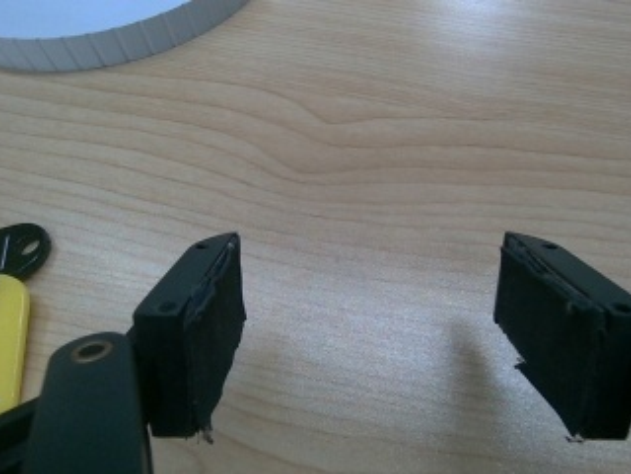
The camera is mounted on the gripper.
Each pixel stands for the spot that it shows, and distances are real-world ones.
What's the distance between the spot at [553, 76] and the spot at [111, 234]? 175 mm
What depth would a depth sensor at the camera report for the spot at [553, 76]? 166 mm
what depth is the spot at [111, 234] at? 143 mm
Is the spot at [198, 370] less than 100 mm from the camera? Yep
